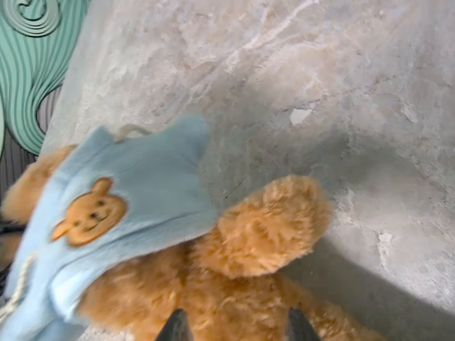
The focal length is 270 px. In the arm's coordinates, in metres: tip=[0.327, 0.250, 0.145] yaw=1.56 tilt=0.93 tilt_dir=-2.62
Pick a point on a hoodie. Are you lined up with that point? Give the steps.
Hoodie: pixel (138, 164)
Where the gripper would land if it went straight down: (336, 288)
Offset right in the image ≈ -0.075 m
Offset up in the image ≈ 0.071 m
Image right, in the arm's axes = (cos(yaw), sin(yaw)) = (cos(1.56), sin(1.56)) = (0.011, 1.000)
Image up, in the arm's axes = (-sin(yaw), cos(yaw)) = (-1.000, 0.011)
Move = offset right × image right + offset up × image up = -0.075 × (0.011, 1.000) + 0.071 × (-1.000, 0.011) = (-0.072, -0.074) m
Target = tip + move = (0.327, 0.250) + (-0.072, -0.074) = (0.255, 0.176) m
Distance to move = √((-0.072)² + (-0.074)²) = 0.103 m
Lined up (within 0.02 m)? 0.103 ≥ 0.02, so no
